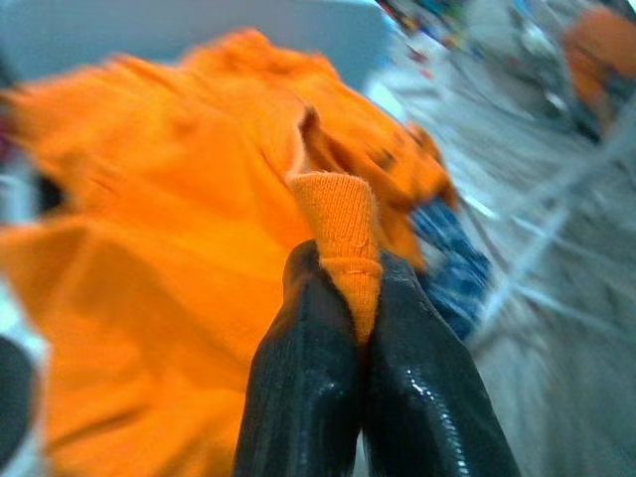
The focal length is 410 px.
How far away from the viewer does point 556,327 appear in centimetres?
100.1

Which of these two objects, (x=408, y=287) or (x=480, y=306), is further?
(x=480, y=306)

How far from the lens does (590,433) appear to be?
0.864 metres

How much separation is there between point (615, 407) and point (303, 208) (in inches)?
44.83

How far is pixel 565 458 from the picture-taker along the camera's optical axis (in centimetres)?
82.9

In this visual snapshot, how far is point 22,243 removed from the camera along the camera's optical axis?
0.180 metres

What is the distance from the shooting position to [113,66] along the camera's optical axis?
0.288 m

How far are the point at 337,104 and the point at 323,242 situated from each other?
255mm

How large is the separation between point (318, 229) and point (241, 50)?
341mm

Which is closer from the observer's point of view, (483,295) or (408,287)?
(408,287)

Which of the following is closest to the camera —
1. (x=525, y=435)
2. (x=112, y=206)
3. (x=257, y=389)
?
(x=257, y=389)

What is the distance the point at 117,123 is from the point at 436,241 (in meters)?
0.206

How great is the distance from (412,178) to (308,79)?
0.154 metres

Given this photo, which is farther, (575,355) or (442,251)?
(575,355)

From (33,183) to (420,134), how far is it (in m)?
0.260

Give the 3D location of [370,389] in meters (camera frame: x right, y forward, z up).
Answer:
(0.008, 0.060, -0.023)

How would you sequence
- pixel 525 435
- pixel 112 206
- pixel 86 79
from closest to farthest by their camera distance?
pixel 112 206
pixel 86 79
pixel 525 435

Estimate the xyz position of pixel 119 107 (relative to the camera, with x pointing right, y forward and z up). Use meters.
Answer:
(-0.125, 0.252, 0.081)

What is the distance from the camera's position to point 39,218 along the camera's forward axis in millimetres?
240

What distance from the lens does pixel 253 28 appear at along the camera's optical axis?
39.5 cm

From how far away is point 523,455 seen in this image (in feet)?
2.683

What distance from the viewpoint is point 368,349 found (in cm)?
6.3

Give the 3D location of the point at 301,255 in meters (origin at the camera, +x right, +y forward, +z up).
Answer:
(-0.003, 0.078, -0.004)
